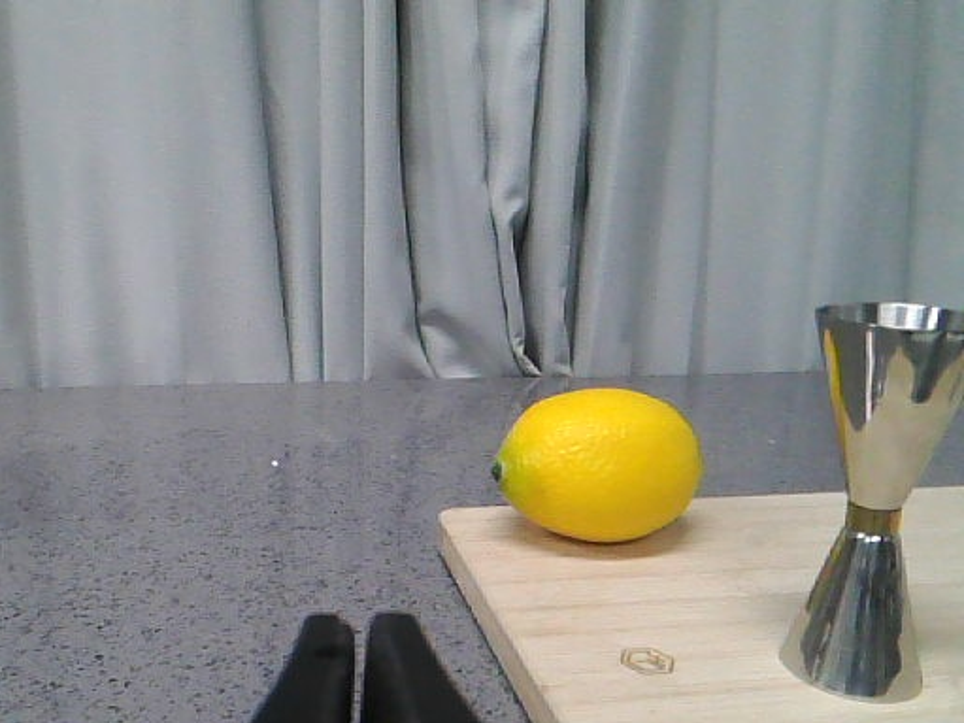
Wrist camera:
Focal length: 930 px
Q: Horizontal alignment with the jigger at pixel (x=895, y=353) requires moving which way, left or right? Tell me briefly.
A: For the jigger, it's right.
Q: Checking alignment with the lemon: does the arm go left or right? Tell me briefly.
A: Right!
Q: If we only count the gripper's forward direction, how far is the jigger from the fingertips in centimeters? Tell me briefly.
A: It's 14.8cm.
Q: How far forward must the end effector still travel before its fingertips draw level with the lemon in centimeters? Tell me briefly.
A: I'd say 23.7cm.
